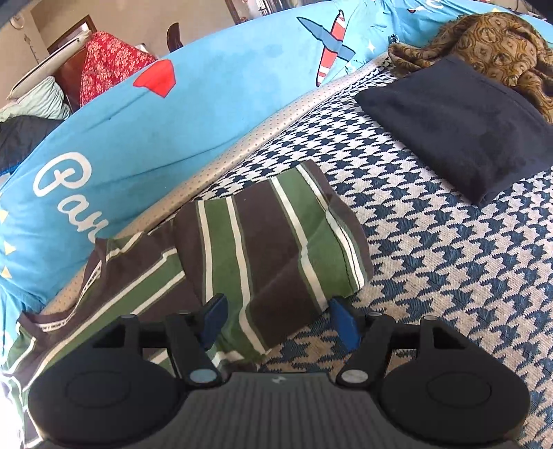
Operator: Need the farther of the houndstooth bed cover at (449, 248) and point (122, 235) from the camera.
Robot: Point (122, 235).
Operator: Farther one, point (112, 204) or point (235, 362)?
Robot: Point (112, 204).
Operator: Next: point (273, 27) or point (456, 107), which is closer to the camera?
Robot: Point (456, 107).
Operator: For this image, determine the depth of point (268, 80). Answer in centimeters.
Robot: Roughly 33.0 centimeters.
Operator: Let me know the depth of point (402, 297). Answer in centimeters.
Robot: Roughly 15.0 centimeters.
